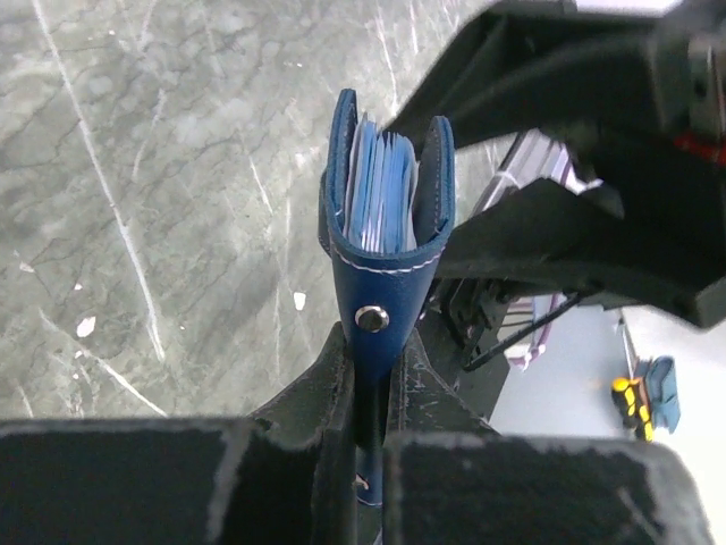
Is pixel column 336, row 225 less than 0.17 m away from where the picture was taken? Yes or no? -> Yes
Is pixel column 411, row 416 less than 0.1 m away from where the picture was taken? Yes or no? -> Yes
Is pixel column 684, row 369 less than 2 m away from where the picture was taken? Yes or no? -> Yes
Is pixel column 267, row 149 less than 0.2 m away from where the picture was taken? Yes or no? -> No
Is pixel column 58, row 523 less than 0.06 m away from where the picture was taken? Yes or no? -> Yes
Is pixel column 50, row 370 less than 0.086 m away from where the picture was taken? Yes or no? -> No
